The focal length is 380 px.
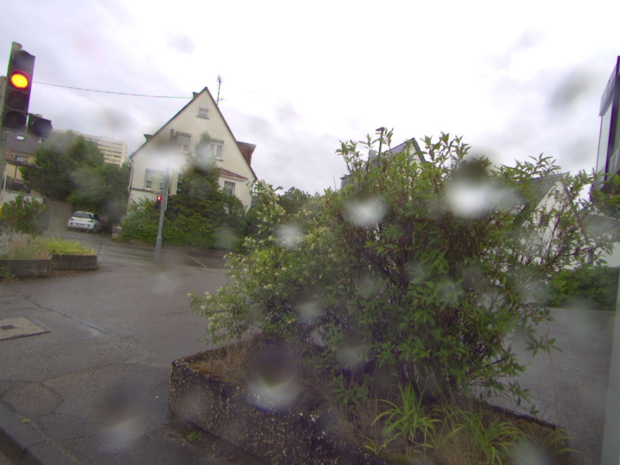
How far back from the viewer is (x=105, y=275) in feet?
28.4

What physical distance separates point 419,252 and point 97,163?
142ft

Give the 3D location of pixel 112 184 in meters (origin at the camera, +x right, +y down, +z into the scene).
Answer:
(-17.21, -4.02, 34.21)

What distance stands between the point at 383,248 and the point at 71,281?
7193mm

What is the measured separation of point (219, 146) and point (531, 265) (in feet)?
90.8

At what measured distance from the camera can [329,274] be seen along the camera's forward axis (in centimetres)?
289

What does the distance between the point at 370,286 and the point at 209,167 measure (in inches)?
979

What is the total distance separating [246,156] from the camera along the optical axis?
96.3 ft

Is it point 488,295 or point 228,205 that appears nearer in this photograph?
point 488,295

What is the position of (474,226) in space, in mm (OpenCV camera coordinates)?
(828, -28, 1892)

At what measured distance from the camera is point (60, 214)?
38640mm

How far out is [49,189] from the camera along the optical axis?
1480 inches

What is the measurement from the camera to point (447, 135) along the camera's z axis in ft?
6.87

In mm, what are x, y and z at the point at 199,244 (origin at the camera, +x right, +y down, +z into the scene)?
(-7051, 758, 24755)

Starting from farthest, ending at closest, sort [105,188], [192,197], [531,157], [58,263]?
[105,188] → [192,197] → [58,263] → [531,157]

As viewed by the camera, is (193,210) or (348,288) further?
(193,210)

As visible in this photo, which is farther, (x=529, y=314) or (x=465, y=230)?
(x=529, y=314)

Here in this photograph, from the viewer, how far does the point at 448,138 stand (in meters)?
2.06

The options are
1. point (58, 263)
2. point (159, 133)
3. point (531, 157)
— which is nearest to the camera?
point (531, 157)

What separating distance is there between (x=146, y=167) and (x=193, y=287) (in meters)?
21.2

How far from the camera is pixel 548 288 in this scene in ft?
7.07

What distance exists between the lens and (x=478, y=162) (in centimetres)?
213

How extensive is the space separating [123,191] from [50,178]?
1073cm
